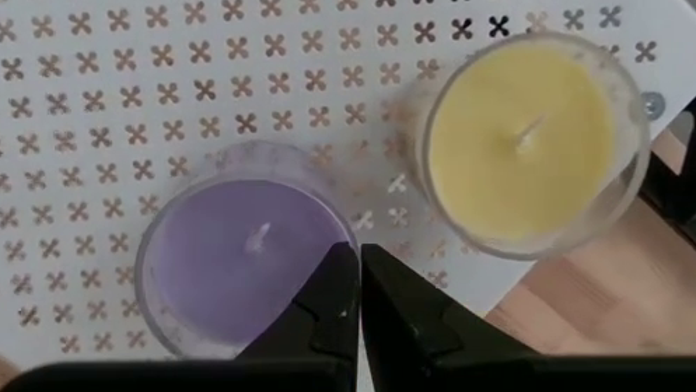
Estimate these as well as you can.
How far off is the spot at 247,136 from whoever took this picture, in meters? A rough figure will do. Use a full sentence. Looking through the camera, the spot at 247,136 is about 0.13 meters away.
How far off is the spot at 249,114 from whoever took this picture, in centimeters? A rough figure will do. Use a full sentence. The spot at 249,114 lies at roughly 13 centimeters from the camera.
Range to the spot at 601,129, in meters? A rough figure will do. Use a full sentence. From the viewpoint of this photo, the spot at 601,129 is 0.11 meters away.
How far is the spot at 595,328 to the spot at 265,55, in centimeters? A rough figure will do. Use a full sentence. The direct distance between the spot at 595,328 and the spot at 265,55 works out to 33 centimeters.
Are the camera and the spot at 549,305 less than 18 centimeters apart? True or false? false
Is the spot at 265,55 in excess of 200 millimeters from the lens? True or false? false
